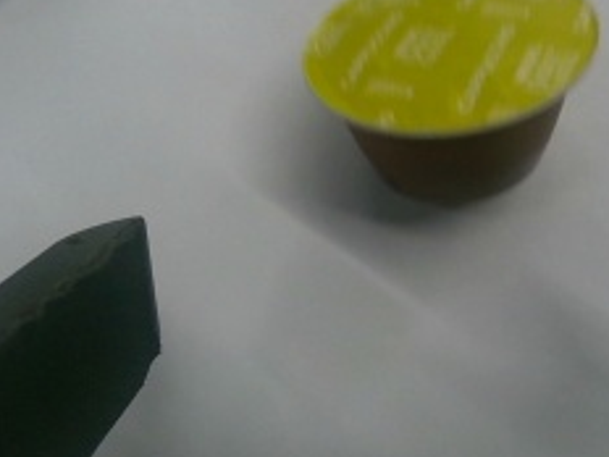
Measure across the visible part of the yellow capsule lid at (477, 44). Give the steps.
Actual span ≈ 5.1 cm
Edge pixels: (306, 66), (597, 30)
Span in the image = sqrt((597 - 306)^2 + (66 - 30)^2) = 293 px
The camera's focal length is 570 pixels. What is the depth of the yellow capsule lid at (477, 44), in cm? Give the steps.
Distance = focal length * actual span / span in the image = 570 * 5.1 / 293 = 9.9 cm
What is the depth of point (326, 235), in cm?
12.6
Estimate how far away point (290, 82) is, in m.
0.139
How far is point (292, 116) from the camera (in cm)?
13.6
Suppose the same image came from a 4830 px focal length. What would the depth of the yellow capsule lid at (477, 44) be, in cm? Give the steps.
Distance = focal length * actual span / span in the image = 4830 * 5.1 / 293 = 84.1 cm
